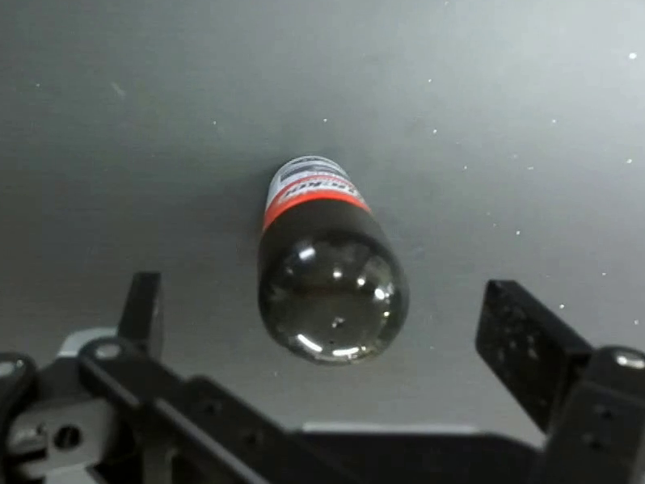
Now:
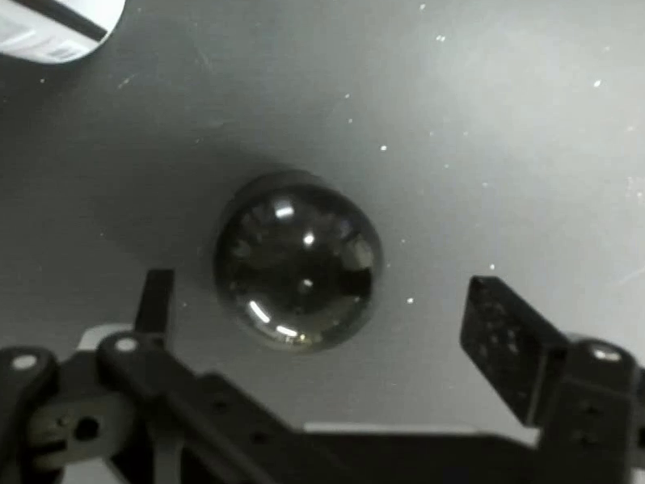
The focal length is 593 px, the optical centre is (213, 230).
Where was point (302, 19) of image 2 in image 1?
[451, 184]
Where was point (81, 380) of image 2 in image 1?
on the gripper
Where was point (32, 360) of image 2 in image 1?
on the gripper
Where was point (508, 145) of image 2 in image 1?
[589, 208]
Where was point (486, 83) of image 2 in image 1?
[564, 182]
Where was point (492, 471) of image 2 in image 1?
on the gripper
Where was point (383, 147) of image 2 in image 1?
[518, 232]
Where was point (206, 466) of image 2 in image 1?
on the gripper
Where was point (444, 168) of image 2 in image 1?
[557, 231]
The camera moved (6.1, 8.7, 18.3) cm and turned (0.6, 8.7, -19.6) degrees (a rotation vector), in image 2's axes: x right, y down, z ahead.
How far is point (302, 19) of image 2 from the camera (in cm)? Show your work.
Same point in image 1: (451, 184)
Lens distortion: small
Corrected for the turn = (451, 184) rotated by (-0.6, -8.7, 19.6) degrees = (354, 256)
Parallax in y = 256 - 19 = 237 px
Pixels from centre = 256 - 230 = 26 px
Depth = (focal length * move down - pixels from centre * move ahead) / parallax = (593 * 8.7 - 26 * 18.3) / 237 = (5159.1 - 475.8) / 237 = 4683.3 / 237 = 19.8 cm
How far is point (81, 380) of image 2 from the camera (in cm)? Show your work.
Same point in image 1: it moves with the camera, so can't triangulate
Estimated depth: about 11.4 cm
